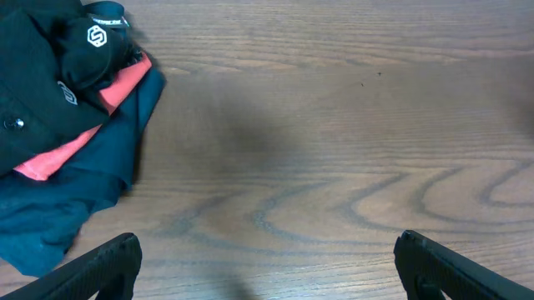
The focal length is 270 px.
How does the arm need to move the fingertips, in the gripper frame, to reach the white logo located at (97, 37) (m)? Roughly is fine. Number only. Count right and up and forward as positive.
[-0.17, +0.06, +0.22]
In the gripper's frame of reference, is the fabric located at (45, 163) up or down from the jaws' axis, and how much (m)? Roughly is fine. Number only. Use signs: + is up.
-0.05
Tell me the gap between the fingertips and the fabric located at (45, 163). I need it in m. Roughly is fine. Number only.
0.26
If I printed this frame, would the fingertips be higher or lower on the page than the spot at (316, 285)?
higher
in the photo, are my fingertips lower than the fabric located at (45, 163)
yes
